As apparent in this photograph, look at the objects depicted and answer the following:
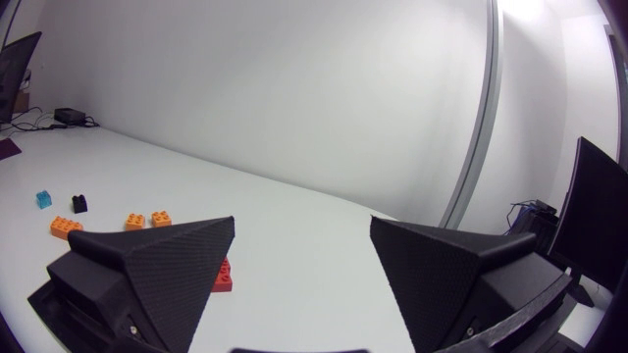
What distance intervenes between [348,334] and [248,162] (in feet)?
2.19

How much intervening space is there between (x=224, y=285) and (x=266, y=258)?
4.52 inches

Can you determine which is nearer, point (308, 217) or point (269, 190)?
point (308, 217)

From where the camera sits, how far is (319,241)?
465 mm

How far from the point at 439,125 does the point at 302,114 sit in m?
0.54

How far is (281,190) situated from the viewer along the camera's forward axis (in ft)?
2.33

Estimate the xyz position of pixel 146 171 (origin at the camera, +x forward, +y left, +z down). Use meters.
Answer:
(0.519, 0.451, 0.016)

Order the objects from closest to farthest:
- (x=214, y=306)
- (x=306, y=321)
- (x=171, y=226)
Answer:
(x=171, y=226) → (x=214, y=306) → (x=306, y=321)

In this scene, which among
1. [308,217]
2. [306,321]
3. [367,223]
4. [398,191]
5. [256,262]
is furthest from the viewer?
[398,191]

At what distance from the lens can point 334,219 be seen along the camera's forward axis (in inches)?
23.78

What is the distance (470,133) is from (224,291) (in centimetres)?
101.8

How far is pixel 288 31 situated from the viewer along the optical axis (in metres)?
0.68

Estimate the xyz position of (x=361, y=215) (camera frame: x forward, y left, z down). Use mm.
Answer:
(684, -178, 158)

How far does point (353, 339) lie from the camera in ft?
0.73

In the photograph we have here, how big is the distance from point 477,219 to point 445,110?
23.36 inches

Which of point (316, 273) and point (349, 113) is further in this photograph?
point (349, 113)

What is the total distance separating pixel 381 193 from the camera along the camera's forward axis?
0.83 m

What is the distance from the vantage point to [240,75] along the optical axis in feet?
2.36

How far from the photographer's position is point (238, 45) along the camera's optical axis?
27.21 inches

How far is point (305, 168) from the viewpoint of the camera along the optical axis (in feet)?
2.63

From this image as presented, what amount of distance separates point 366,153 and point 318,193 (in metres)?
0.23

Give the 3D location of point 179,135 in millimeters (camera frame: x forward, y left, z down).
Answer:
(768, 492, -115)

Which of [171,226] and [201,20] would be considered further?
[201,20]
